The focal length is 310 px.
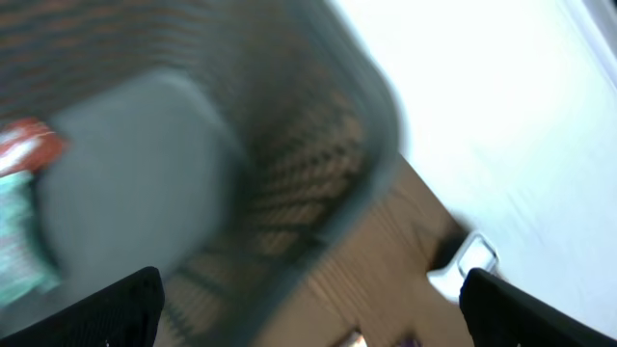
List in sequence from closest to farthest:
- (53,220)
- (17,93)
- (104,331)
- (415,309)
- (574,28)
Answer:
(104,331) < (17,93) < (53,220) < (574,28) < (415,309)

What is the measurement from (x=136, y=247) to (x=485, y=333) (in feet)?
1.278

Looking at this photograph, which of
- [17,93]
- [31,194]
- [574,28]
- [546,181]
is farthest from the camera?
[546,181]

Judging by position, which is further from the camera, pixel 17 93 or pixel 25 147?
pixel 25 147

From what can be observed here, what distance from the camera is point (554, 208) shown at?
1.792 ft

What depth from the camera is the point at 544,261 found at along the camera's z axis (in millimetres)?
634

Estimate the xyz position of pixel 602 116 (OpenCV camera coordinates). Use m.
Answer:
(0.395, -0.079, 0.421)

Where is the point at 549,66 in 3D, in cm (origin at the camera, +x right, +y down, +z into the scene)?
(32.2, -14.6, 41.8)

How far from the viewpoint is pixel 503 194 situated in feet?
1.934

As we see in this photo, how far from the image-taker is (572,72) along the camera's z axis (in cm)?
40.9

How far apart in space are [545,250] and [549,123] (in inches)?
11.53

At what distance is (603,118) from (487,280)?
50.0 cm

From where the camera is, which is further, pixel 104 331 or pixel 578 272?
pixel 578 272

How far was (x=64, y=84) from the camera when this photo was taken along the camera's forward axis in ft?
1.058

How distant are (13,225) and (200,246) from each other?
0.602ft

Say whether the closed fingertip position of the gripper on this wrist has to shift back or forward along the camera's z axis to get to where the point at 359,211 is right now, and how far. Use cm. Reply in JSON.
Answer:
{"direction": "forward", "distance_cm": 14.7}

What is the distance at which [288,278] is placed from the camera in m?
0.201

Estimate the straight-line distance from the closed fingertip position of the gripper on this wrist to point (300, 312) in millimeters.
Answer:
436

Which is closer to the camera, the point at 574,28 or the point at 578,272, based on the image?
the point at 574,28

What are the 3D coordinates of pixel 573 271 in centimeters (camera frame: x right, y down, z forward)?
(51.5, 19.1, 60.9)

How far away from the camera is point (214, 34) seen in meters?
0.364

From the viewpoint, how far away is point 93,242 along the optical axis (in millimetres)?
355

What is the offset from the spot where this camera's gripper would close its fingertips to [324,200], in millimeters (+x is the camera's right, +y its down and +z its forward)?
(13, -10, 194)

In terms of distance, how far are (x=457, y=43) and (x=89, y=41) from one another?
18.47 inches

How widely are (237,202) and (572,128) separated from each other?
495 millimetres

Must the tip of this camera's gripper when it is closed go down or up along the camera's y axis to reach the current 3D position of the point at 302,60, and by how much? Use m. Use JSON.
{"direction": "up", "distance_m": 0.147}

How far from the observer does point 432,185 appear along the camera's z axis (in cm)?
68.4
